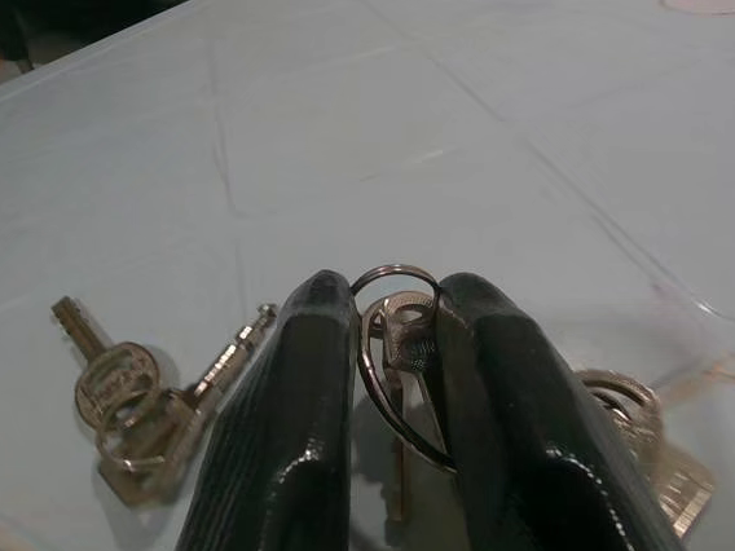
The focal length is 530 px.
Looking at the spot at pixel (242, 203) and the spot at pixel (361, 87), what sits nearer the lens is the spot at pixel (242, 203).
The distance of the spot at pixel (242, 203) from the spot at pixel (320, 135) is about 2 inches.
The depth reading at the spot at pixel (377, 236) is 6 inches.
